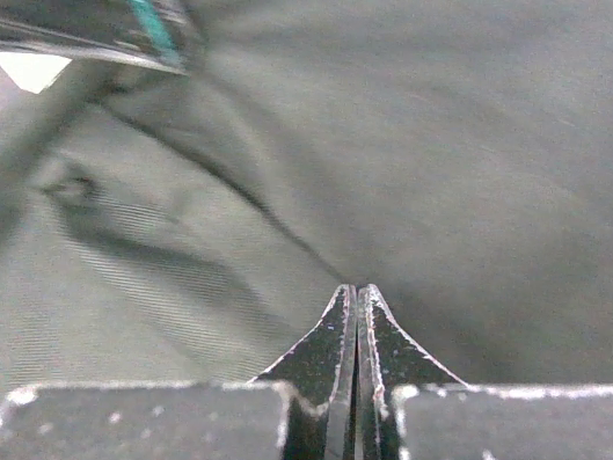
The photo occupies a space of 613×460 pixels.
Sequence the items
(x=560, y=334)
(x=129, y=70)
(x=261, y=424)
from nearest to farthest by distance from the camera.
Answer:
(x=261, y=424) → (x=560, y=334) → (x=129, y=70)

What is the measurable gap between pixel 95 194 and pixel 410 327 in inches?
4.26

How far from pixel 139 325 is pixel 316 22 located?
0.381 feet

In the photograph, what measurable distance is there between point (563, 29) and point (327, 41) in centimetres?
6.9

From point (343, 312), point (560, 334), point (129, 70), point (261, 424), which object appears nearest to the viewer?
point (261, 424)

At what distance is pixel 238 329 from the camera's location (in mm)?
160

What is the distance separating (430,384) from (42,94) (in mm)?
160

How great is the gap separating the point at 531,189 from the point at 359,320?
70mm

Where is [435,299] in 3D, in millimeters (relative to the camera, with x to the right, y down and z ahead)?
(39, 21, 147)

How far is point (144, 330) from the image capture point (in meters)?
0.179

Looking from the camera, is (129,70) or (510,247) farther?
(129,70)

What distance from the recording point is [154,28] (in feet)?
0.518

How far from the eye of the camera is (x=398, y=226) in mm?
149

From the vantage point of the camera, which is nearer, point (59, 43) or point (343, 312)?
point (343, 312)

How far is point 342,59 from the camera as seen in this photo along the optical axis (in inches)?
5.95

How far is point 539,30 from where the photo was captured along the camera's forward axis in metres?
0.139

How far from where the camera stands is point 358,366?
0.286 feet

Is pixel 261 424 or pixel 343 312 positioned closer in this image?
pixel 261 424

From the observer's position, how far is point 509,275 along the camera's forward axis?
0.474 feet

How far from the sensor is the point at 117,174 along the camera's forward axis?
0.164 m

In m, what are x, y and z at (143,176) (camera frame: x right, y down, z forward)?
(-0.050, -0.017, 0.164)

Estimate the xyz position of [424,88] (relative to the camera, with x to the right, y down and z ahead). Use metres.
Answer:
(0.035, -0.042, 0.146)

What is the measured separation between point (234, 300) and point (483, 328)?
77 millimetres
